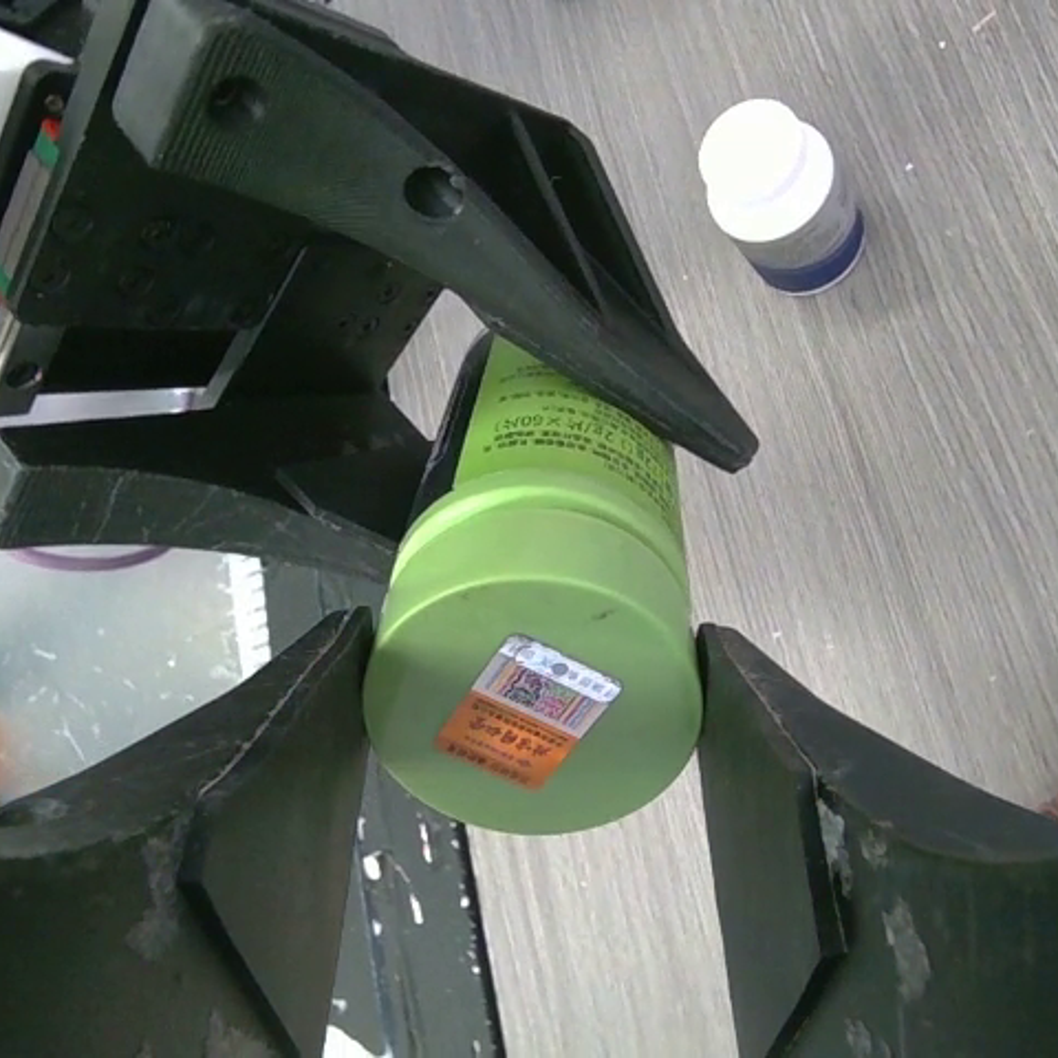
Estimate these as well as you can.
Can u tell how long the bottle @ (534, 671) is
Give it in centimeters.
7.3
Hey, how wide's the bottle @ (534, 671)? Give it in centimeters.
4.3
